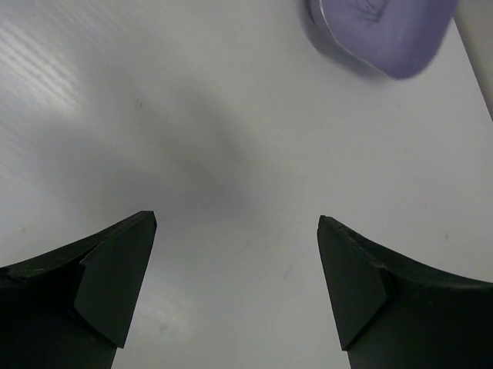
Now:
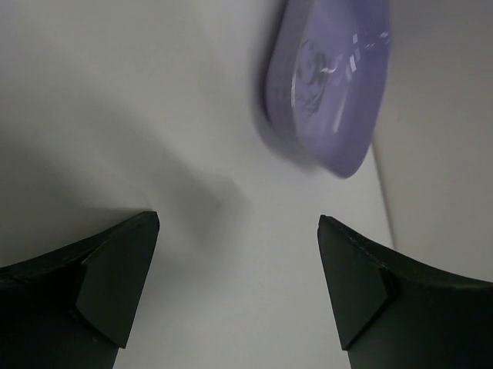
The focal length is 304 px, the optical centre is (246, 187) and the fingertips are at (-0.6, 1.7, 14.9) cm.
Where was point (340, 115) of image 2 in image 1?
[408, 23]
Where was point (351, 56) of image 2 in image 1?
out of view
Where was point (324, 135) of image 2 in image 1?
[390, 41]
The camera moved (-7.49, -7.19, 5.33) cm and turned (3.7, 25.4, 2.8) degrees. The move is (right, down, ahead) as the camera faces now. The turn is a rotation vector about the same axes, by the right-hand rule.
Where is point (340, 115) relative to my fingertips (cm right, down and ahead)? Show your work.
Same point in image 1: (408, 23)
Lens distortion: small
With the camera's turn undone = (408, 23) rotated by (-3.7, -25.4, -2.8) degrees = (251, 60)
Disparity in x = 251 - 340 = -89 px
Pixels from centre = 251 - 246 = 5 px
Depth = (focal length × move right - pixels from centre × move ahead) / disparity = (304 × (-7.49) - 5 × 5.33) / (-89) = (-2276.96 - 26.65) / (-89) = -2303.61 / (-89) = 25.9 cm
Right of the camera = (x - centre x) × depth / focal length = (340 - 246) × 25.9 / 304 = 8.0 cm
Down from the camera = (y - centre y) × depth / focal length = (115 - 187) × 25.9 / 304 = -6.1 cm
From the fingertips = (right, down, depth) - fingertips = (8.0, -6.1, 25.9) - (-0.6, 1.7, 14.9) = (8.6, -7.8, 11.0) cm
Between the fingers? no
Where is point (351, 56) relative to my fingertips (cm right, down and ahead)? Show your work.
Same point in image 1: out of view, so can't triangulate
Depth by eye ≈ 26.0 cm
Right of the camera ≈ 9.1 cm
Down from the camera ≈ -11.3 cm
From the fingertips = (right, down, depth) - fingertips = (9.1, -11.3, 26.0) - (-0.6, 1.7, 14.9) = (9.7, -13.0, 11.1) cm
Between the fingers? no
